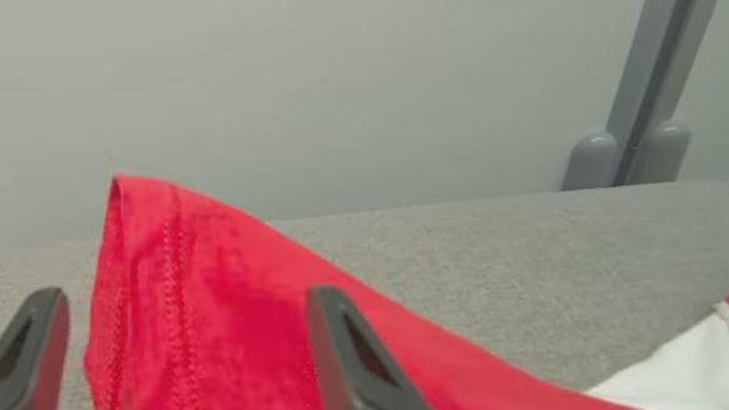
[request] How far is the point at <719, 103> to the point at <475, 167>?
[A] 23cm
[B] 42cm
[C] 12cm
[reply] [A] 23cm
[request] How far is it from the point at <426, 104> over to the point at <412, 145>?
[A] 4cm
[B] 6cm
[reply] [A] 4cm
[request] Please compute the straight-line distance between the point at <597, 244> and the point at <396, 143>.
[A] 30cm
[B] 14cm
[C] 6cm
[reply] [A] 30cm
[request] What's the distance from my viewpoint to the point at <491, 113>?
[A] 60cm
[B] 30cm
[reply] [A] 60cm
